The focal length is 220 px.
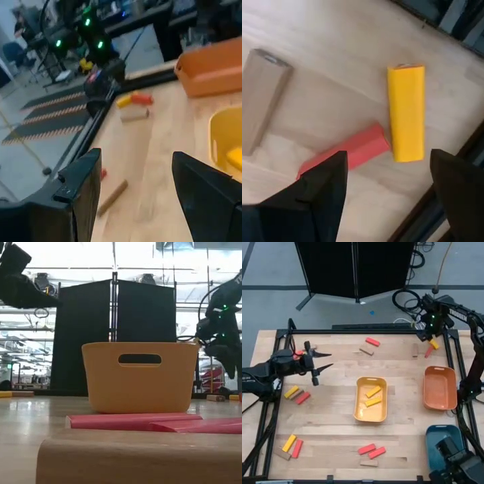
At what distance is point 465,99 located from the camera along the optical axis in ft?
0.522

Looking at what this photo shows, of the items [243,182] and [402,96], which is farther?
[243,182]

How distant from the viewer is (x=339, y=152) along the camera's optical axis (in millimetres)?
102

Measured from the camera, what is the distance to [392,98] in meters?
0.145

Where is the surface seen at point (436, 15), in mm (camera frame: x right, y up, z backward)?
(42, 59, -121)

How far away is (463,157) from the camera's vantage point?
178 millimetres

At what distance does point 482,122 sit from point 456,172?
10.9 cm

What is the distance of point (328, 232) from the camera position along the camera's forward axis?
7.5 centimetres

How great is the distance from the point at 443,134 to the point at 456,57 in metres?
0.060

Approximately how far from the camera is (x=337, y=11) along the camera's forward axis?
13.1 cm

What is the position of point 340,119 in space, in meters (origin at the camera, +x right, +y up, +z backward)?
(-0.017, 0.001, -0.162)

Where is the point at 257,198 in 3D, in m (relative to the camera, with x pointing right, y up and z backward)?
(-0.093, -0.068, -0.192)

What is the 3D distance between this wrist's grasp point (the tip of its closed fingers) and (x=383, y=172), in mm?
81

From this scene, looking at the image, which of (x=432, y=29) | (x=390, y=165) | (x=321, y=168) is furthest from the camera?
(x=390, y=165)

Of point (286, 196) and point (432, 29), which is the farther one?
point (432, 29)

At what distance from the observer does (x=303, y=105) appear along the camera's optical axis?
0.514 ft

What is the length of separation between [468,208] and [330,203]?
0.047 metres

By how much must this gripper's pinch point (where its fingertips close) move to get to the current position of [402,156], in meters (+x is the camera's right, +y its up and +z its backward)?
(0.016, -0.007, -0.052)

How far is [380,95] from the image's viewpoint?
15.6cm

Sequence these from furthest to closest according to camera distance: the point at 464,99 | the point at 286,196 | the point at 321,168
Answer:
the point at 464,99
the point at 321,168
the point at 286,196

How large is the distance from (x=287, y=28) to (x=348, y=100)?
0.060 meters

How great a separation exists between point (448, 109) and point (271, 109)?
0.128 meters

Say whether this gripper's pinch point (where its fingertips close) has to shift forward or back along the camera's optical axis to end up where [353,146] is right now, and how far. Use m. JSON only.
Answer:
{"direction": "forward", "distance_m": 0.052}

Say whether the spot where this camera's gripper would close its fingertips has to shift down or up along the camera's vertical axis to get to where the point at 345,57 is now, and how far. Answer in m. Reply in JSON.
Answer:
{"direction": "up", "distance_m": 0.061}

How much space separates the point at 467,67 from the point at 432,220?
139 millimetres

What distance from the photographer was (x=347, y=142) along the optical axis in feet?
0.550

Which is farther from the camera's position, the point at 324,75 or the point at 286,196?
the point at 324,75
